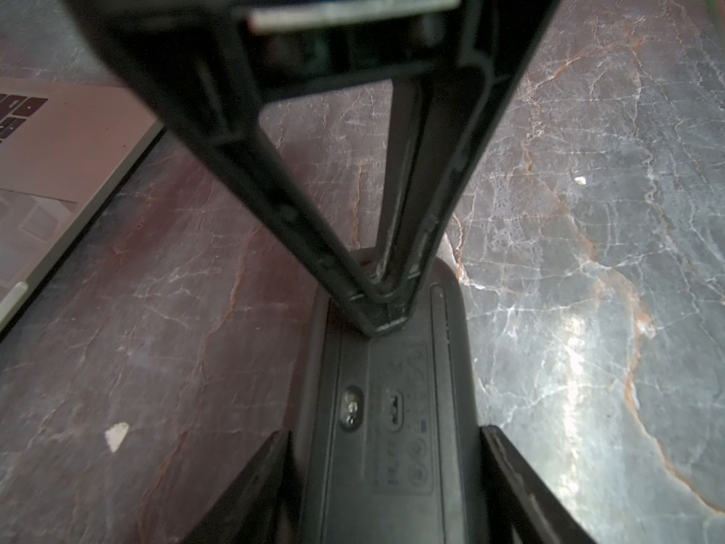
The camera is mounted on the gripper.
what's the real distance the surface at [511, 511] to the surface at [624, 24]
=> It's about 269 millimeters.
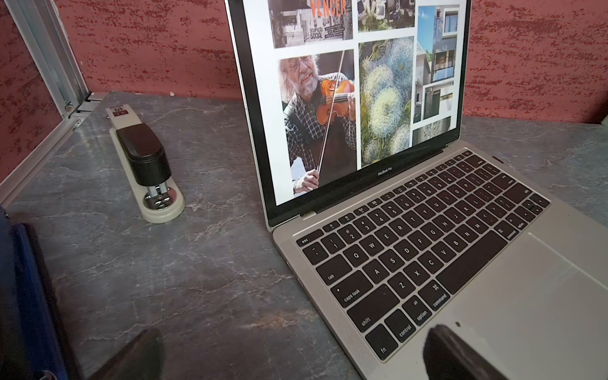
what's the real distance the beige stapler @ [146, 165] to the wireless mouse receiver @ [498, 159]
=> It's about 404 millimeters.
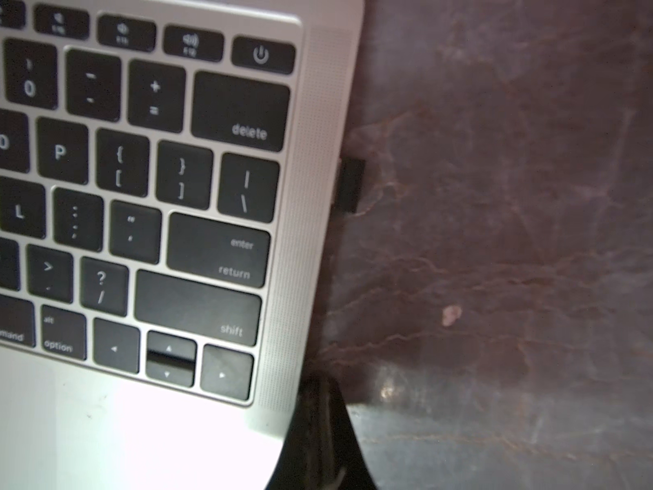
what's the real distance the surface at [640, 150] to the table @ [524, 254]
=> It's about 39 millimeters.
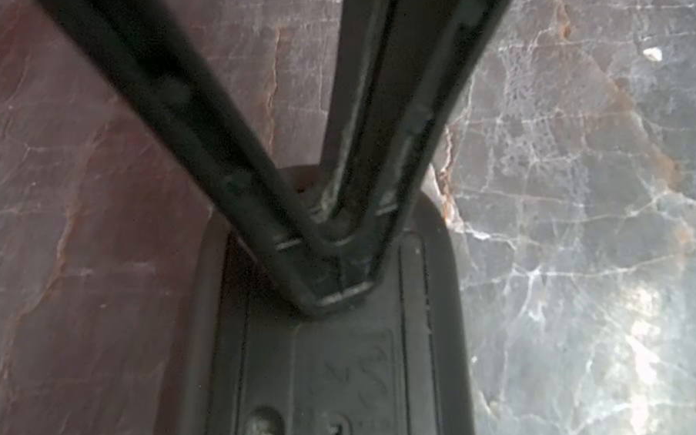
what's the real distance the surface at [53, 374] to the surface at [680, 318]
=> It's about 138 millimeters.
